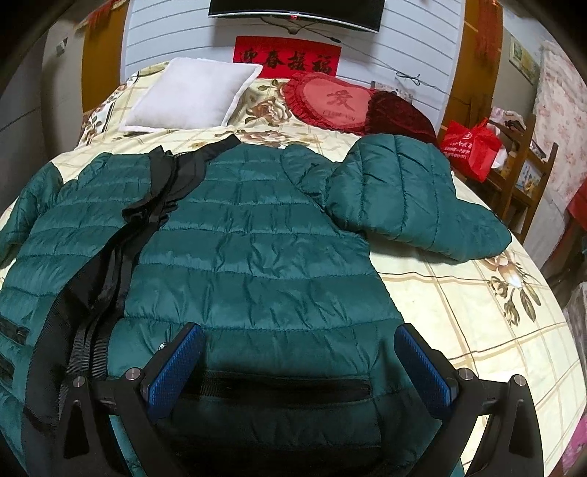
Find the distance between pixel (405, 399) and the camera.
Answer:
10.5 cm
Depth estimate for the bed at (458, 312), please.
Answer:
19.2 cm
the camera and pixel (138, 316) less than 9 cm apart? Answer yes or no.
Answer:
No
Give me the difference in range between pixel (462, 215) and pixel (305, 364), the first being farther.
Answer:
16.5 cm
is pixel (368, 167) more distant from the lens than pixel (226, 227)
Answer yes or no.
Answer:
Yes
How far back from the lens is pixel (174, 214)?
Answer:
20.8 cm
